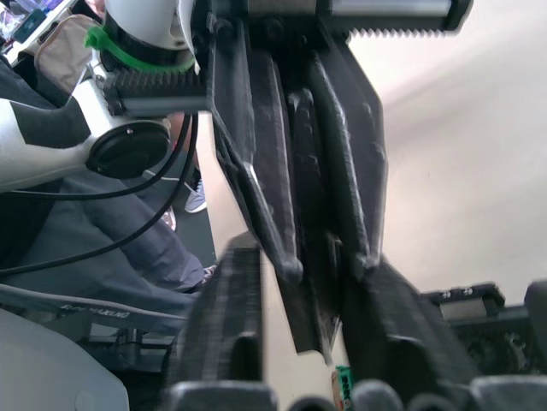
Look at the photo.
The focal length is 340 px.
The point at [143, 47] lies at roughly 20.1 cm from the camera.
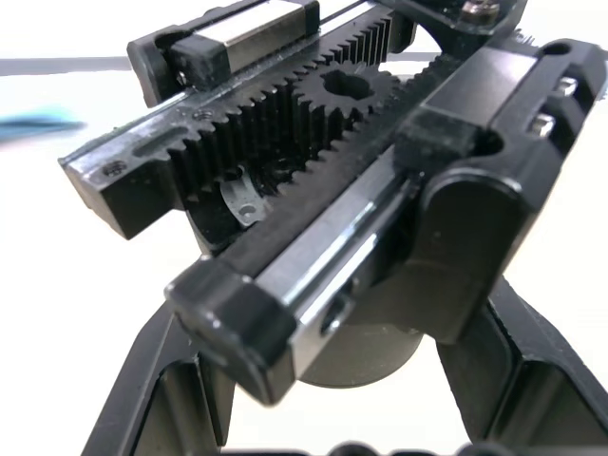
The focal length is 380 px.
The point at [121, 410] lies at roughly 5.6 cm from the camera.
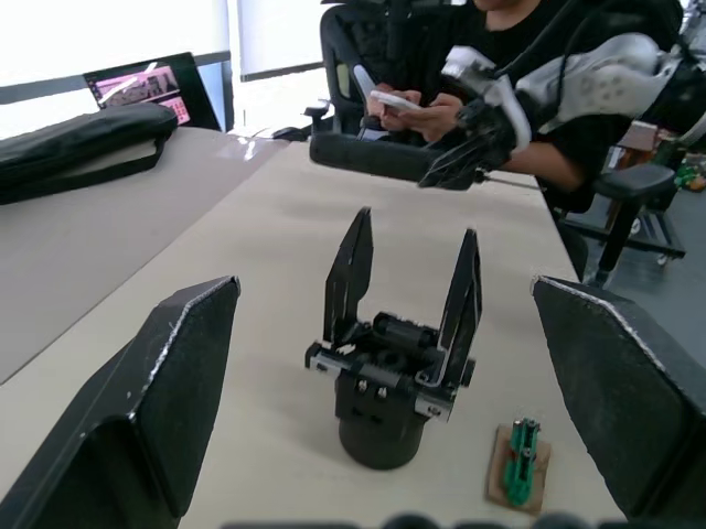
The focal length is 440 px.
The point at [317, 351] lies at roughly 21.8 cm from the camera.
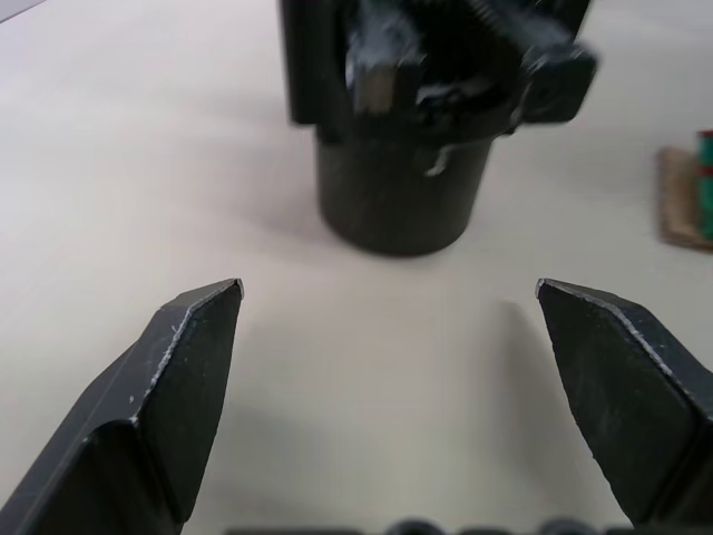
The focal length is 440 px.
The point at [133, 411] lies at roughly 5.7 cm from the camera.
